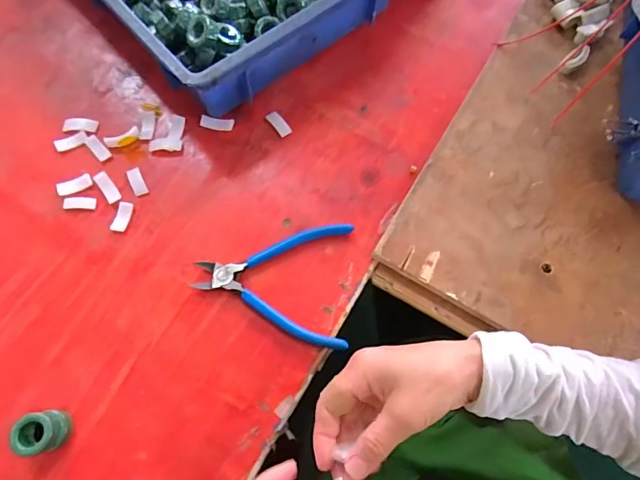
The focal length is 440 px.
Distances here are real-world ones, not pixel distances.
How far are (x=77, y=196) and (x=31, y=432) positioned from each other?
0.690 feet

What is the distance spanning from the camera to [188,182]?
457 mm

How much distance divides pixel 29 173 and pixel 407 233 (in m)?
0.37

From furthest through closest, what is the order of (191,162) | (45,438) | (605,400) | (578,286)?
1. (191,162)
2. (578,286)
3. (45,438)
4. (605,400)

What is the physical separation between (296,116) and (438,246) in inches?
8.15

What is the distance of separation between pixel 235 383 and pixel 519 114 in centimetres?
39.4

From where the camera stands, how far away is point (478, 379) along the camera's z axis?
0.30 metres

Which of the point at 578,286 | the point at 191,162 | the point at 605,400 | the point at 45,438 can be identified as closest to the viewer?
the point at 605,400

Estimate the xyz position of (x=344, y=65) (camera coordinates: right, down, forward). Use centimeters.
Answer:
(2.9, -19.8, 50.4)

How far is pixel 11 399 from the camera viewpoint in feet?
1.27

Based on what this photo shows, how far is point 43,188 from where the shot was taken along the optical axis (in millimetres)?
456

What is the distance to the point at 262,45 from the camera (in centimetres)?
42.1

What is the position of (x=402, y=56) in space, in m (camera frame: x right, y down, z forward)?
(0.097, -0.213, 0.511)

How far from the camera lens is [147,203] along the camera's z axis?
0.45 meters

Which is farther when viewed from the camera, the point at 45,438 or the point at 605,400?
the point at 45,438

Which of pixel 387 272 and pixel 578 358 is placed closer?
pixel 578 358

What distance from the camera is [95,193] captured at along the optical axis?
454mm

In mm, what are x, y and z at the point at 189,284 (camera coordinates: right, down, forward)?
(-117, 41, 415)

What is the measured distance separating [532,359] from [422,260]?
0.461 ft

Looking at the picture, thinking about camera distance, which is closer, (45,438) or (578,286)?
(45,438)

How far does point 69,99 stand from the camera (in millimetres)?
493

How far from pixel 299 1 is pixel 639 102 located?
356mm

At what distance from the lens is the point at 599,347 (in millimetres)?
377
